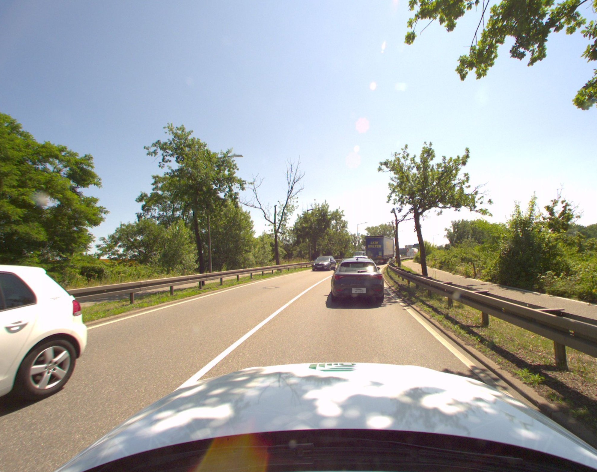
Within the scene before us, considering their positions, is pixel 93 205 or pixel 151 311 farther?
pixel 93 205

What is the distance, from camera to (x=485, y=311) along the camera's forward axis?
14.9 feet

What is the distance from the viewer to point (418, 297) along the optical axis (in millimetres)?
8636

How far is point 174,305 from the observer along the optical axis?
375 inches

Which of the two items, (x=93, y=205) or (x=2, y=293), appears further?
(x=93, y=205)

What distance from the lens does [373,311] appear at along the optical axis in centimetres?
789

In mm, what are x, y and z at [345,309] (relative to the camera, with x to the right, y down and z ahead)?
(1353, 2058, 8064)

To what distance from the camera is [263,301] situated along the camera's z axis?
9810 mm

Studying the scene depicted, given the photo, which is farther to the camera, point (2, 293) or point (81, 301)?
point (81, 301)

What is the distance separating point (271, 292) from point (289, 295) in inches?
42.6

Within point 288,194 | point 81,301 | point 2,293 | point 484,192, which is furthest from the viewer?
point 288,194

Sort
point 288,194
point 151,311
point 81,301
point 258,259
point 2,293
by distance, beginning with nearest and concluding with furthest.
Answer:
point 2,293 → point 81,301 → point 151,311 → point 288,194 → point 258,259

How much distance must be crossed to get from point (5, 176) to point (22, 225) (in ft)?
8.65

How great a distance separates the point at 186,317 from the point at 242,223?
68.8 ft

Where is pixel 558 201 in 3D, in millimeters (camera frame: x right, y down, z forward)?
(13752, -1799, 14120)

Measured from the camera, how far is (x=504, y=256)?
35.6 ft

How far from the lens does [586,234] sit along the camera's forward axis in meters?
13.7

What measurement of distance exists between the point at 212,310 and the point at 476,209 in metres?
10.4

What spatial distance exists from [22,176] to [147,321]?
1741 centimetres

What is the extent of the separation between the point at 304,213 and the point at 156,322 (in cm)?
3212

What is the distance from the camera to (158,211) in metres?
42.3

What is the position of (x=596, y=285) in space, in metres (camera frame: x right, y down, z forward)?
(7.52, 1.22, 6.52)

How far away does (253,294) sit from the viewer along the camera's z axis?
1175cm
